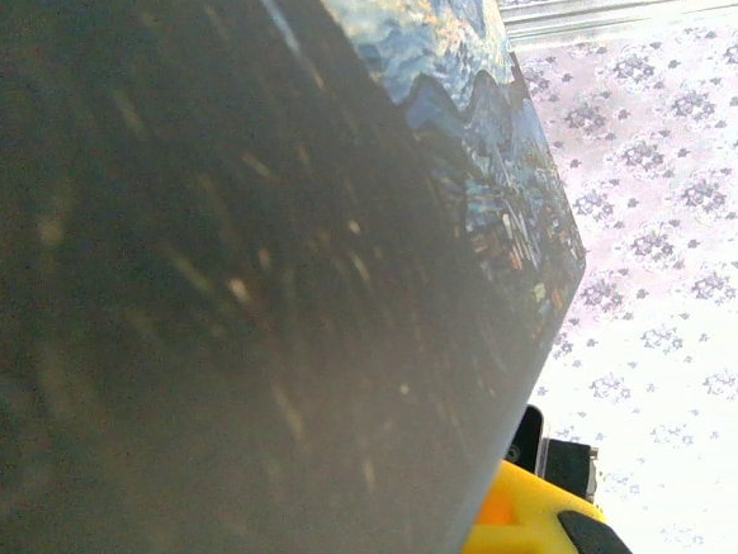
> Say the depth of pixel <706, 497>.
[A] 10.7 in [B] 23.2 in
B
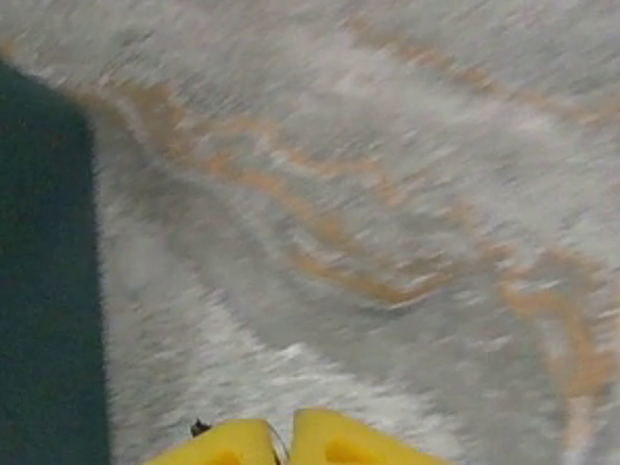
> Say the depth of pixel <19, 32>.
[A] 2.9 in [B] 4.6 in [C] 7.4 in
C
